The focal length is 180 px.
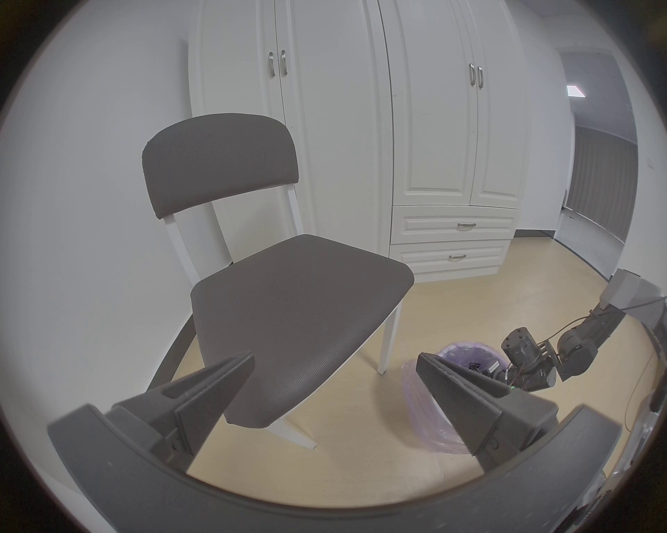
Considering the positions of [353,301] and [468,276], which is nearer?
[353,301]

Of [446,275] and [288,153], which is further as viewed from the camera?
[446,275]

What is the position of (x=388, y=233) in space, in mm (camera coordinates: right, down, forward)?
(254, -154, 790)

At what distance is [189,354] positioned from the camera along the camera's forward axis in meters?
0.650

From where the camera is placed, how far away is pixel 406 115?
0.520 meters

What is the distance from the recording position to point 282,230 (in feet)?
2.530

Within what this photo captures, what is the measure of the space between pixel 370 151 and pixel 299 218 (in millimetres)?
381

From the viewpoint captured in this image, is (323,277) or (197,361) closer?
(323,277)

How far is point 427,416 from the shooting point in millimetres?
296

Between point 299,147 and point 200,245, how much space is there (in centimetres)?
73.9

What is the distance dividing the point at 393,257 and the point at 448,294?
370 millimetres

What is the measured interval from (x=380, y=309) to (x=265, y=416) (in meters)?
0.208

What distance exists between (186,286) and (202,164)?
27.63 inches

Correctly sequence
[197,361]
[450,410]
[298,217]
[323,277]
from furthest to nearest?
1. [197,361]
2. [298,217]
3. [323,277]
4. [450,410]

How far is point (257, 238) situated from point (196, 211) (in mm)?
440

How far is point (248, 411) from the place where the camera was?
0.486 feet

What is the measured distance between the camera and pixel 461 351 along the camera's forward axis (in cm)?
37.4

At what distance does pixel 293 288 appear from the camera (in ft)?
1.056

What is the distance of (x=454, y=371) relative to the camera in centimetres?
6.3

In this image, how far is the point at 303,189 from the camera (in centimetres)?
68.7

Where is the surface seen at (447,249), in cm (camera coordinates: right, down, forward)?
(59.4, -9.2, 82.9)

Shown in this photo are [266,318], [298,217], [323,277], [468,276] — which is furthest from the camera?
[468,276]

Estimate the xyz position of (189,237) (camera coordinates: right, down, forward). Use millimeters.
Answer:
(-740, -156, 778)
